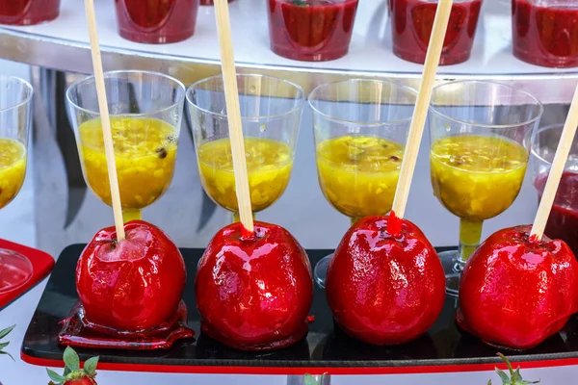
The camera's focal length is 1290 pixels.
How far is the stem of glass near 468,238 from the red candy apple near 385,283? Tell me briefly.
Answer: Around 138 millimeters, point to point.
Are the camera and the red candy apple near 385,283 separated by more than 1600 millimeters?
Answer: no
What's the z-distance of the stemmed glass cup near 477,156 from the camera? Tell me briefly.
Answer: It's 804 millimeters away.
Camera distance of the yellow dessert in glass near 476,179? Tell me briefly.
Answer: The yellow dessert in glass near 476,179 sits about 797 millimeters away.
